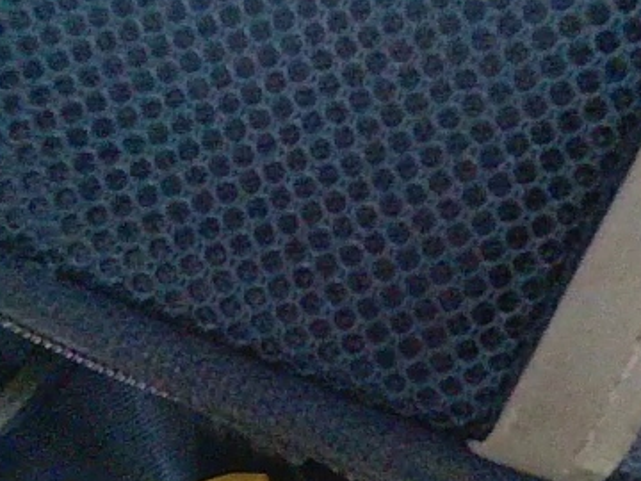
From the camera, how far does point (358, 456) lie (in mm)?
58

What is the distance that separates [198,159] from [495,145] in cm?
2.7

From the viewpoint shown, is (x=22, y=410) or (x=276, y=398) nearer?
(x=276, y=398)

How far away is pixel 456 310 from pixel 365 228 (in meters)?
0.011

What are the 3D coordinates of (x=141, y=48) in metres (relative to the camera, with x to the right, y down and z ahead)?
(-0.016, -0.018, 0.066)

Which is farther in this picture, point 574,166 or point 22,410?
point 22,410

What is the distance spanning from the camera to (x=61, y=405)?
96 mm

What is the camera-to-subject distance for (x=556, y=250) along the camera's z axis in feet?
0.195

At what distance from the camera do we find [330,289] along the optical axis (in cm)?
6.4

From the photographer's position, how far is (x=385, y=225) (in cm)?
6.2

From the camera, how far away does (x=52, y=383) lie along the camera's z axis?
0.311 feet

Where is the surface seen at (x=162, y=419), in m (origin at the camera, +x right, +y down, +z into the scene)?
(-0.021, 0.024, 0.094)

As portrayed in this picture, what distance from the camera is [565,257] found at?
0.059 meters

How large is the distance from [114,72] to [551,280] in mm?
44

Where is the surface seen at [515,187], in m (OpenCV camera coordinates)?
(0.017, -0.005, 0.060)

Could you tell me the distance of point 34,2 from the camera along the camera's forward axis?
0.067 m

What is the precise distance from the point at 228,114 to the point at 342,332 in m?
0.023

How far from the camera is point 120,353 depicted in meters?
0.063

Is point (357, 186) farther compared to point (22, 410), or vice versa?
point (22, 410)

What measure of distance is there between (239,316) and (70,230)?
0.019 meters
